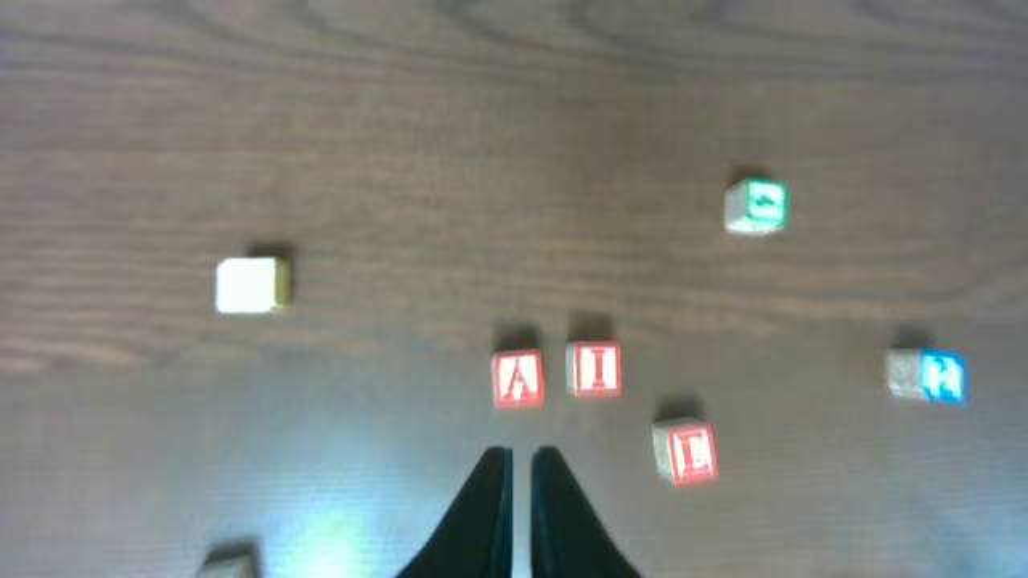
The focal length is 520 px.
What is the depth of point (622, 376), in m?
0.368
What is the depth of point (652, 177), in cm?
38.5
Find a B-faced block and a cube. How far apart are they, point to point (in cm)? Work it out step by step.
B-faced block: at (251, 289), depth ≈ 32.0 cm
Cube: at (758, 198), depth ≈ 35.8 cm
Gap in the image plane ≈ 33.6 cm
Depth gap = 35.8 − 32.0 = 3.8 cm
Distance = √(gap in the image plane² + depth gap²) = √(33.6² + 3.8²) = 33.8 cm
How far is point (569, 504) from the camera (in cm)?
6.9
